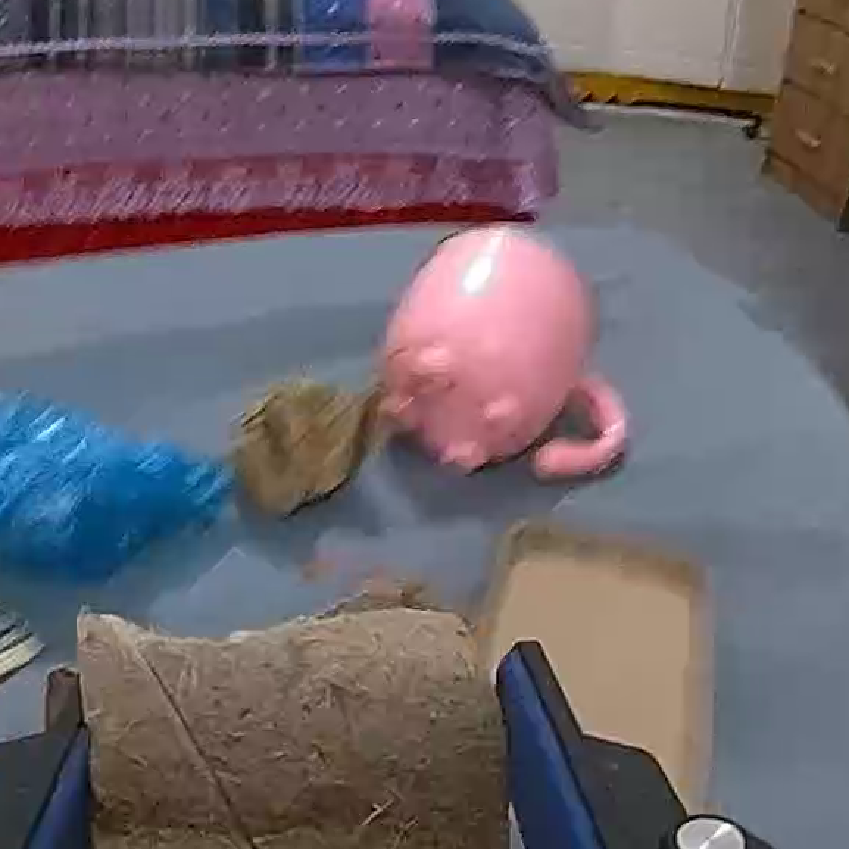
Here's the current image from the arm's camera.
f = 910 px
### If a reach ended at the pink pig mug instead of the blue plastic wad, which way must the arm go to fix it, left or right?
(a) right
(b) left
(b)

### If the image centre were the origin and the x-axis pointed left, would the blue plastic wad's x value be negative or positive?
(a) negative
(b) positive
(b)

